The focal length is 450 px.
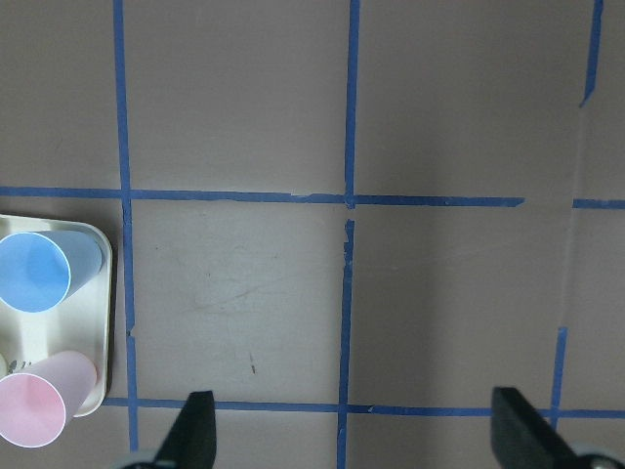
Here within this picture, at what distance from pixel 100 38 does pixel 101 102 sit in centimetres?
6.3

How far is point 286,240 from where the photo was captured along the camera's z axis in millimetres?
490

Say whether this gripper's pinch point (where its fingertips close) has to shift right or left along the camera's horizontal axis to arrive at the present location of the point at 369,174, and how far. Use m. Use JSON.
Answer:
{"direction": "right", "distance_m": 0.045}

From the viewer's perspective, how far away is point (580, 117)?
0.468m

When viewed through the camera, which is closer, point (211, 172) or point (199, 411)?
point (199, 411)

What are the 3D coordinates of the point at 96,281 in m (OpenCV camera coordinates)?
(-0.240, 0.050, 0.496)

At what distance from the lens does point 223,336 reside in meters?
0.507

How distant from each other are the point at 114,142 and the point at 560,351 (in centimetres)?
53.6

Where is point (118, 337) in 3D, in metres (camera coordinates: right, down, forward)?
(-0.221, 0.114, 0.509)

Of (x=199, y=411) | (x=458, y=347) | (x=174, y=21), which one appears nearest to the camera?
(x=199, y=411)

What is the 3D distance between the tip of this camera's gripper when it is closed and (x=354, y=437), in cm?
40.4

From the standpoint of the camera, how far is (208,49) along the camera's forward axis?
46.2 centimetres

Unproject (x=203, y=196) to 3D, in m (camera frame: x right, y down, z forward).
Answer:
(-0.119, -0.042, 0.484)

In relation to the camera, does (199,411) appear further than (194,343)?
No

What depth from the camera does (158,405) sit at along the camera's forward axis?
52.1 centimetres

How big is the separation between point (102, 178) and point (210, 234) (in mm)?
128

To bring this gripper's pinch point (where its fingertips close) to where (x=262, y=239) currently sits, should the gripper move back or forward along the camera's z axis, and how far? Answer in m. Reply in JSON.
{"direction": "forward", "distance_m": 0.330}

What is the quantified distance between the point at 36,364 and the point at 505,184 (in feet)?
1.695

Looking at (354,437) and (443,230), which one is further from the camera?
(354,437)

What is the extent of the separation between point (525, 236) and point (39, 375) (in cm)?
50.8

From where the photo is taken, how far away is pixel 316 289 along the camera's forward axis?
49.8 centimetres

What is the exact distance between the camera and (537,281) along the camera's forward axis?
49.4 centimetres

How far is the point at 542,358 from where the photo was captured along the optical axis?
50.7 centimetres

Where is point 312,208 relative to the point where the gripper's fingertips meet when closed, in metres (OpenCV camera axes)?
(-0.016, -0.087, 0.324)

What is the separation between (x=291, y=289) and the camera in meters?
0.498

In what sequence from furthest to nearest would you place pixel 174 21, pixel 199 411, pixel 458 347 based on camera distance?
1. pixel 458 347
2. pixel 174 21
3. pixel 199 411

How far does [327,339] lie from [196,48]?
0.338 m
